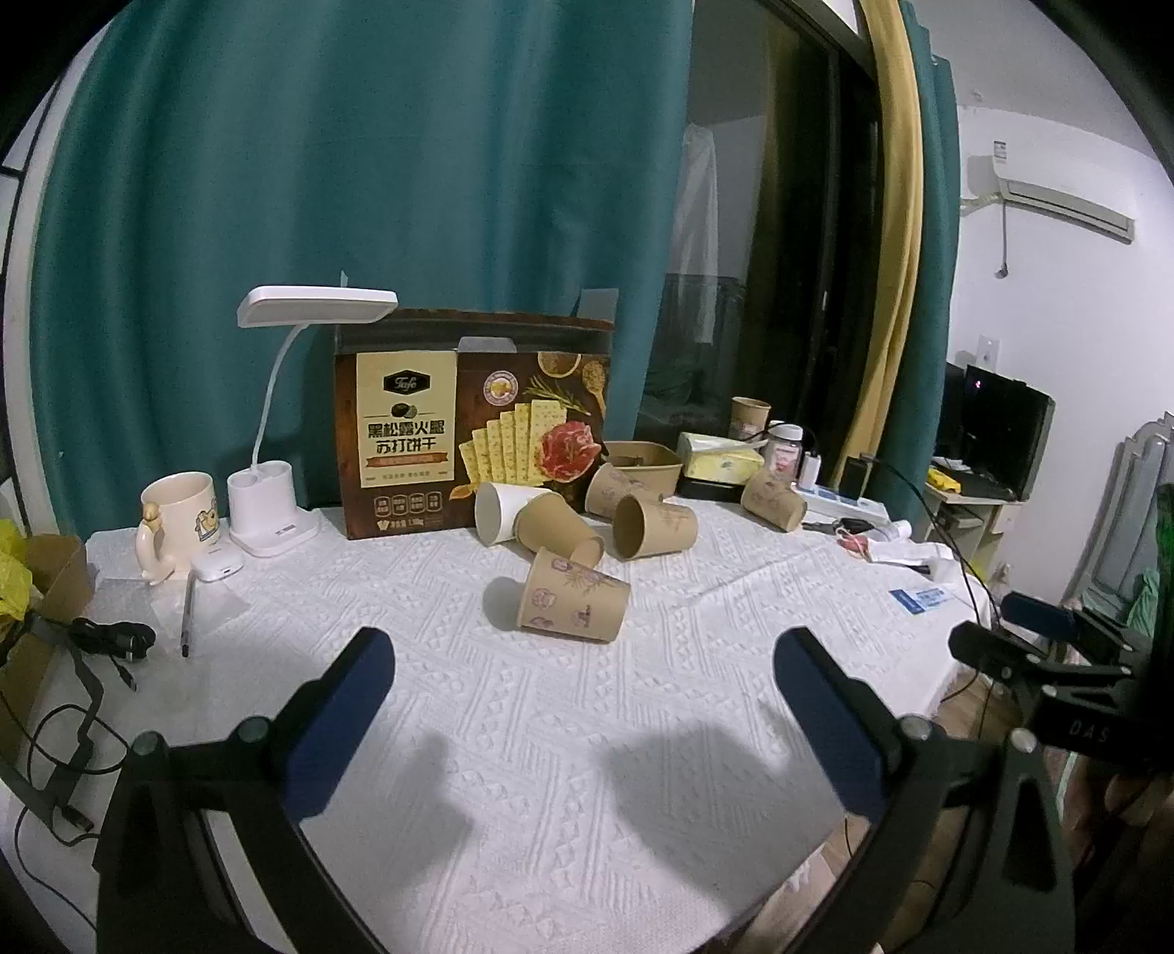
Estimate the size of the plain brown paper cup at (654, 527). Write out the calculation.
Real span ≈ 9.9 cm
Endpoints: (613, 527), (697, 527)
Apparent span = 697 − 613 = 84 px
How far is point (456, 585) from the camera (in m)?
0.430
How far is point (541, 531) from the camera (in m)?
0.472
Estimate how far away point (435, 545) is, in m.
0.495
